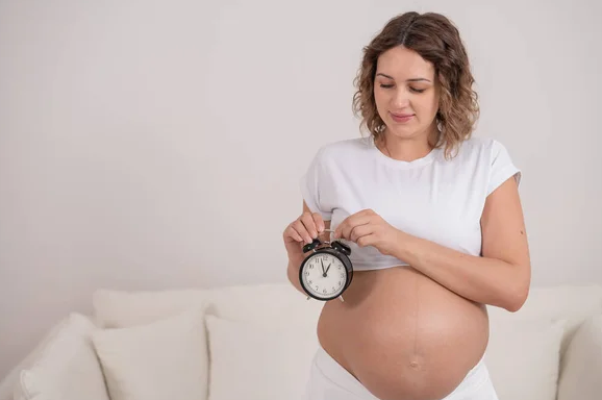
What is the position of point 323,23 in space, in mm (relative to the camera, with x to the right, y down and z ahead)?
(98, -777, 3127)

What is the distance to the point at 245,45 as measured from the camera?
314 centimetres

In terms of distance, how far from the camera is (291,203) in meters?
3.26

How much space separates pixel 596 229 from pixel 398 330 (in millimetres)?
1957

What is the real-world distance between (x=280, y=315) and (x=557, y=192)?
4.52 feet

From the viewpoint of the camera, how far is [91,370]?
2644 millimetres

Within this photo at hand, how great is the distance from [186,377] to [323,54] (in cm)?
149

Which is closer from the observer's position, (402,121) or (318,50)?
(402,121)

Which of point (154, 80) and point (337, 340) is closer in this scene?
point (337, 340)

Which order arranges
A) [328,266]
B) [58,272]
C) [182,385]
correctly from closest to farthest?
[328,266]
[182,385]
[58,272]

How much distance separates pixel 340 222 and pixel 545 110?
5.69ft

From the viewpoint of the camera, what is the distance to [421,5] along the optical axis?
310cm

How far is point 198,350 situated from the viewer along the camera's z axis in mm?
2849

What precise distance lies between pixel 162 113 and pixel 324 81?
0.73m

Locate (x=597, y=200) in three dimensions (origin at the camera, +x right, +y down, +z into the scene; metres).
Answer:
(1.35, 0.00, 3.24)

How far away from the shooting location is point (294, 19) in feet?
10.3

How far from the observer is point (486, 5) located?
3.10 meters

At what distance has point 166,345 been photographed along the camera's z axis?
2790 millimetres

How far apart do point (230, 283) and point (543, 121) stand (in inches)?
63.4

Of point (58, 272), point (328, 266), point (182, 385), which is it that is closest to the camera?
point (328, 266)

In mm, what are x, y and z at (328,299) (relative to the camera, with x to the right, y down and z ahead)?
(65, 235, 1683)

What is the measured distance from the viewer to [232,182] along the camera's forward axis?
10.6ft

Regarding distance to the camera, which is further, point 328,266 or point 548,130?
point 548,130
